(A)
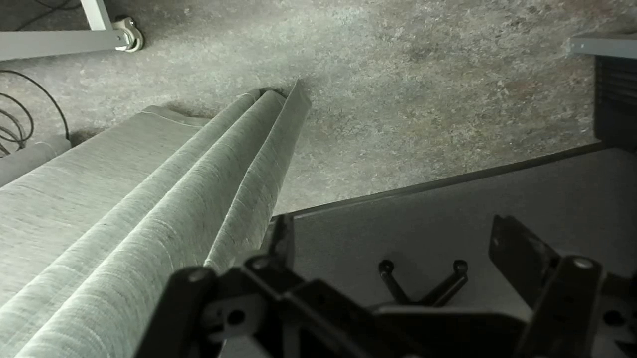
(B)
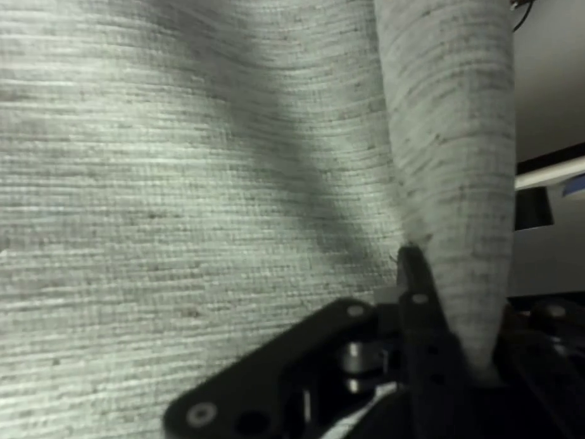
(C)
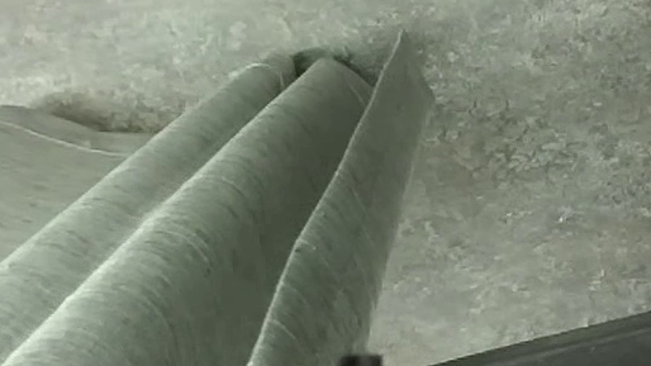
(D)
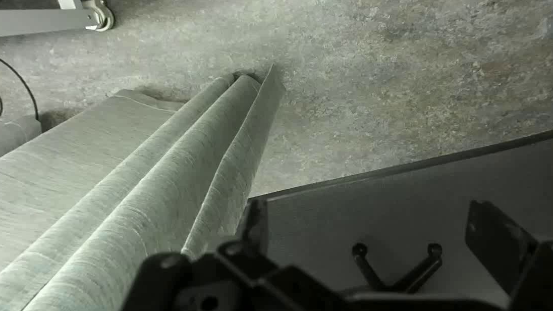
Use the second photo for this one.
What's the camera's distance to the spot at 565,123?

1.28 m.

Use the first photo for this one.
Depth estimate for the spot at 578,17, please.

1.23 m.

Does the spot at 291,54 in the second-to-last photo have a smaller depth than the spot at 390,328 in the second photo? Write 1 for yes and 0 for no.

0

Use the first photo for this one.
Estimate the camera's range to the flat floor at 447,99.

1.35 m.

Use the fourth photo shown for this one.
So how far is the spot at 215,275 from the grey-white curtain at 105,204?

0.39 m.

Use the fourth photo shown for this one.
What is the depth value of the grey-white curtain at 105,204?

0.46 m.

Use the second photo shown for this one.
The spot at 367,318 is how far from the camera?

0.12 m.

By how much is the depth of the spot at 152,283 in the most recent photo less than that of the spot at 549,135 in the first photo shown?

1.30 m.

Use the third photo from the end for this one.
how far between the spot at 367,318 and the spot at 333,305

0.01 m.

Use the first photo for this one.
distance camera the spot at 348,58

1.30 m.

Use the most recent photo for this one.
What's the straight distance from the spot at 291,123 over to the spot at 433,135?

0.55 m.

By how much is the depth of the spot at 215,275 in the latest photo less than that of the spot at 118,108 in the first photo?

1.28 m.

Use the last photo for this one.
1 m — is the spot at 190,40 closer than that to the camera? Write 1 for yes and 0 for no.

0

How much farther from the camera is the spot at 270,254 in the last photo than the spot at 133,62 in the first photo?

0.34 m.

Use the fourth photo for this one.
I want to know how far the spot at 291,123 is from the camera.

1.43 m.

